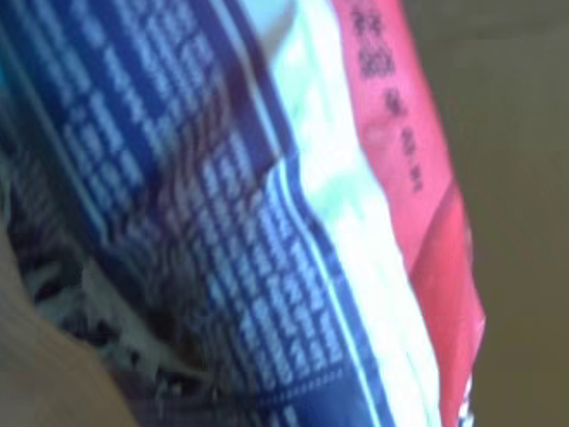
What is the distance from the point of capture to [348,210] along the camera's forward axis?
0.063 m

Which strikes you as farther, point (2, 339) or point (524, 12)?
point (2, 339)

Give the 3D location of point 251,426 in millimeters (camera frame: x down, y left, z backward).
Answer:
(24, 4, -62)

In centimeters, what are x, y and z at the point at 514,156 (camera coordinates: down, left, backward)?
(-3.5, -14.0, -32.8)

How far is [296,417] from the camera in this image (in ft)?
0.197

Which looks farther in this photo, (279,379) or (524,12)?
(524,12)

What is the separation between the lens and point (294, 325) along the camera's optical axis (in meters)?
0.060

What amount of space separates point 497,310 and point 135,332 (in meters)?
0.385

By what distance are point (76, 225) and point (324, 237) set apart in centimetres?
3.0

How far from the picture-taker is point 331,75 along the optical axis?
0.217 feet

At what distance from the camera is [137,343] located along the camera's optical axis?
0.080m

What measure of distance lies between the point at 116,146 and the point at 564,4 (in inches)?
10.73

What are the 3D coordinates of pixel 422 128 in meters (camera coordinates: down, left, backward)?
(-0.012, -0.020, -0.081)

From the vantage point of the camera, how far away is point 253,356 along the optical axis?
2.42 inches

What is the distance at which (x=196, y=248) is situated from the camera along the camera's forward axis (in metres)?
0.063

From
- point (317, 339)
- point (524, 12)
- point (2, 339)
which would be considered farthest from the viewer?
point (2, 339)

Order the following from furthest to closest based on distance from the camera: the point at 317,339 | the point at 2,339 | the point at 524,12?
1. the point at 2,339
2. the point at 524,12
3. the point at 317,339

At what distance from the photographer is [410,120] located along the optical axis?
0.258 feet

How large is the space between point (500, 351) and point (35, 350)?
0.334 meters

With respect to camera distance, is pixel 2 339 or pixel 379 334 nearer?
pixel 379 334

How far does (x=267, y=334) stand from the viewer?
0.061 metres

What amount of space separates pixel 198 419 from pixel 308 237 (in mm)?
40
